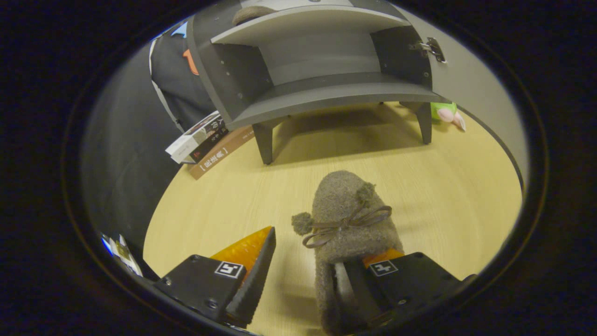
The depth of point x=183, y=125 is 0.619 meters.
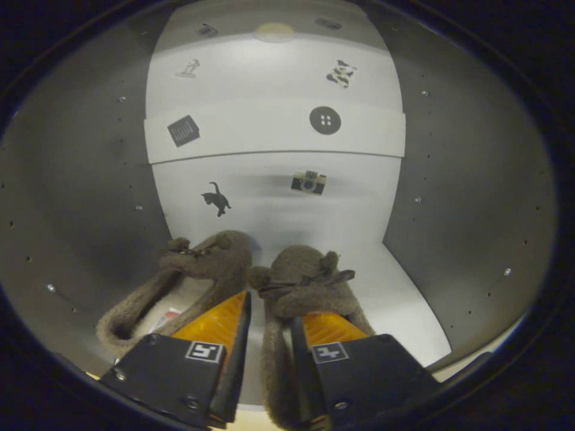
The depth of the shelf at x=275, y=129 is 0.219 meters.
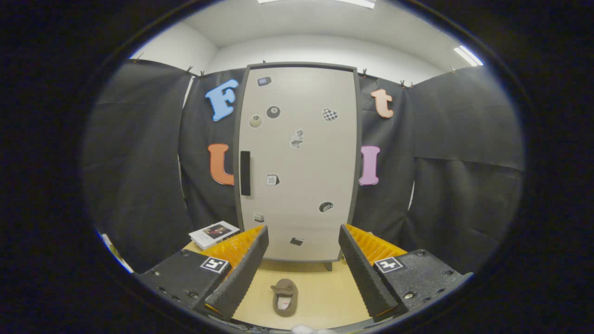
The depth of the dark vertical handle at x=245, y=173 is 0.471 meters.
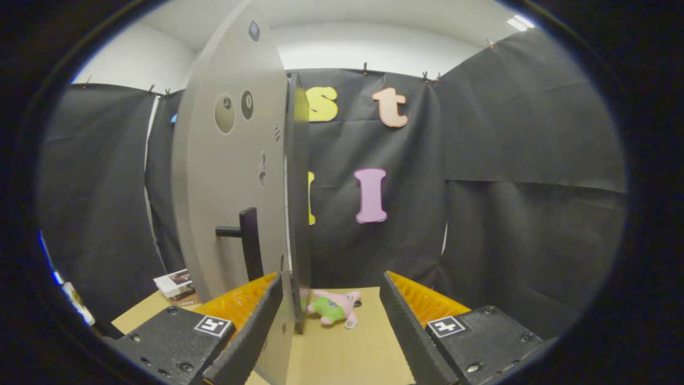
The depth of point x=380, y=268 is 1.023 meters.
